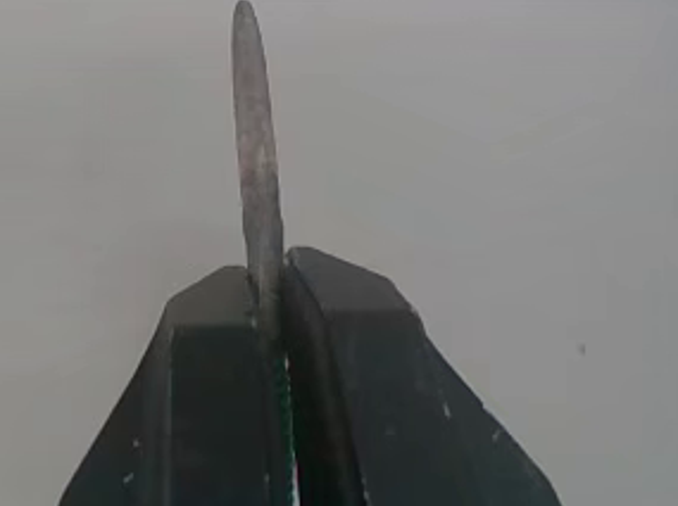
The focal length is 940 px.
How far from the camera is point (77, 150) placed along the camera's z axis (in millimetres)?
171

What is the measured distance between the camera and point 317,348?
0.078 m

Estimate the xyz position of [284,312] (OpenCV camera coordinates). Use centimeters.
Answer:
(-0.5, 0.6, 9.1)

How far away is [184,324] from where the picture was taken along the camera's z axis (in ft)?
0.256

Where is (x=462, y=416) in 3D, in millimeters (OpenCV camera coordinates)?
(9, 12, 72)

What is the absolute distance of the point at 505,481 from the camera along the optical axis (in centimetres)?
6.9

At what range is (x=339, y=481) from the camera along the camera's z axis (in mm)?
67

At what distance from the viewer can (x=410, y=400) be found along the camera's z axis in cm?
7.3

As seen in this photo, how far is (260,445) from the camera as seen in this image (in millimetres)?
67

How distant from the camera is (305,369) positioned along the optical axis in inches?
3.19

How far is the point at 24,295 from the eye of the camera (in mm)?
150
